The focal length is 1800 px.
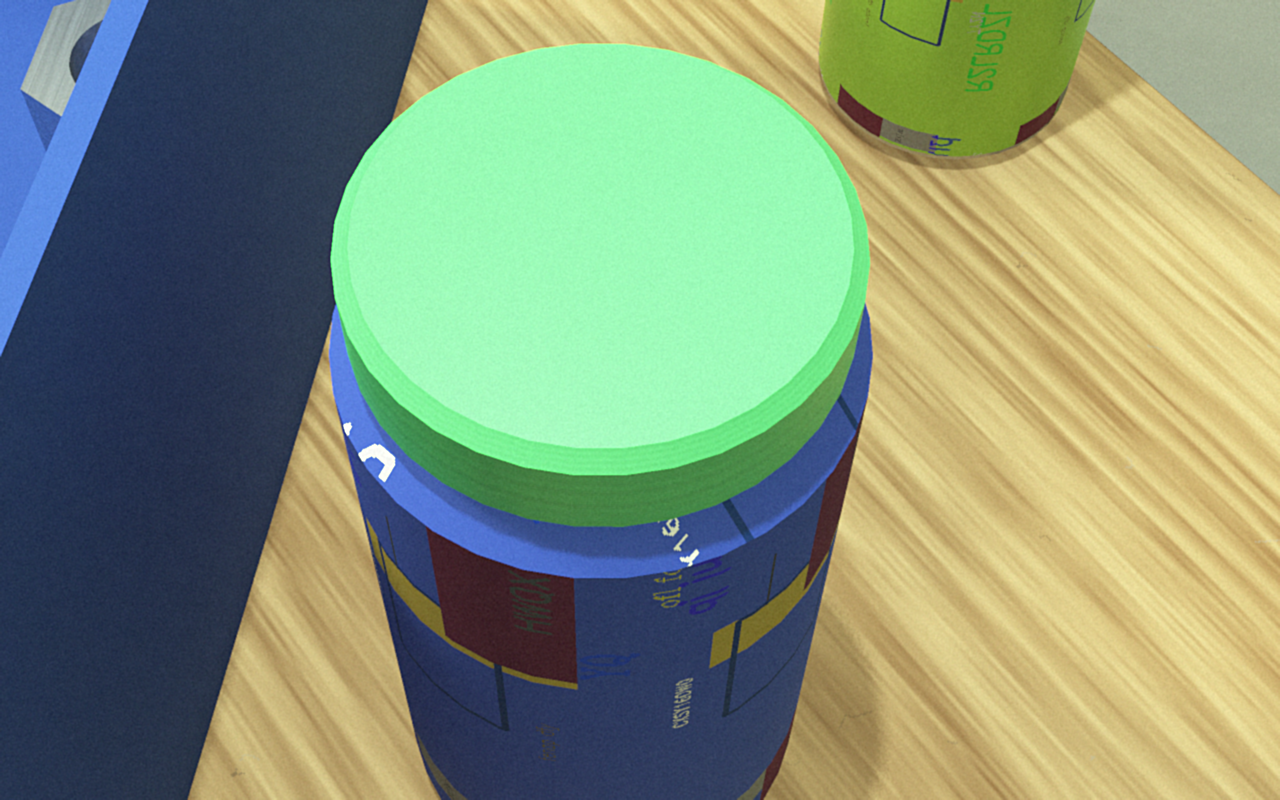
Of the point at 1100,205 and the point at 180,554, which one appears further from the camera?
the point at 1100,205

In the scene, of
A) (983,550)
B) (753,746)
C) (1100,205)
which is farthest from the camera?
(1100,205)

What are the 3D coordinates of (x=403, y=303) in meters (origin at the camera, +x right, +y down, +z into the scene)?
(-0.025, -0.010, 0.190)

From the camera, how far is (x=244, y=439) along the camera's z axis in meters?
0.303

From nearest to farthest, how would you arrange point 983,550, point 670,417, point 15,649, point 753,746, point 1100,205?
1. point 670,417
2. point 15,649
3. point 753,746
4. point 983,550
5. point 1100,205

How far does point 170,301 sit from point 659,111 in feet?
0.290

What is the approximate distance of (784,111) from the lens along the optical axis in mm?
205

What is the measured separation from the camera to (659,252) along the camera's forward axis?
19.4cm

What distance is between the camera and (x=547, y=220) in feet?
0.645

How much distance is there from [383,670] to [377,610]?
12mm

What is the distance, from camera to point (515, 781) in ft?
0.837

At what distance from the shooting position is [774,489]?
0.653 ft

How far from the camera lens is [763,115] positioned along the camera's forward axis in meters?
0.205

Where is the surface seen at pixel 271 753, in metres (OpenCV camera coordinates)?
(-0.062, 0.060, 0.304)

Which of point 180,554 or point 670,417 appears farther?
point 180,554

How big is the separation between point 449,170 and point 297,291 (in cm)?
13.0

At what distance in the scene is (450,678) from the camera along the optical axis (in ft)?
0.772

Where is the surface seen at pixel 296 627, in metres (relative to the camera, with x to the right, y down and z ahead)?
(-0.060, 0.040, 0.317)

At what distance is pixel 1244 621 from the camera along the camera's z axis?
1.050 ft

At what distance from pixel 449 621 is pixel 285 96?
117 mm

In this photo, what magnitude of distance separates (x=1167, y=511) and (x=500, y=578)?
173 mm

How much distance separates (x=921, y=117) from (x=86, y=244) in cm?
19.0
